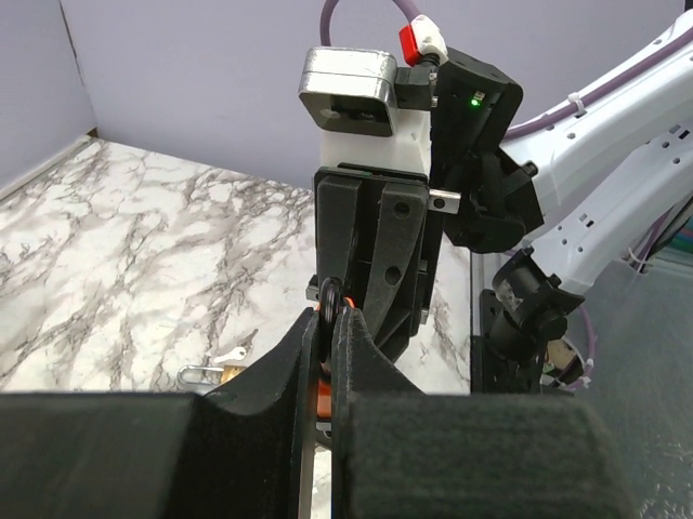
The depth of the surface at (219, 79) is 71.3 cm.
The direct distance between the surface at (167, 176) and the surface at (585, 475) works out to 79.5 cm.
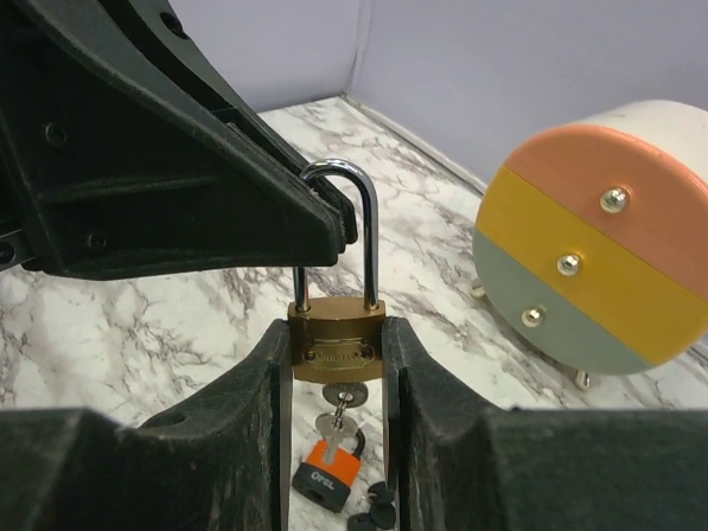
The depth of the surface at (567, 267) is 42.1 cm.
The direct distance between the surface at (288, 179) and the surface at (300, 455) works out to 8.0 cm.
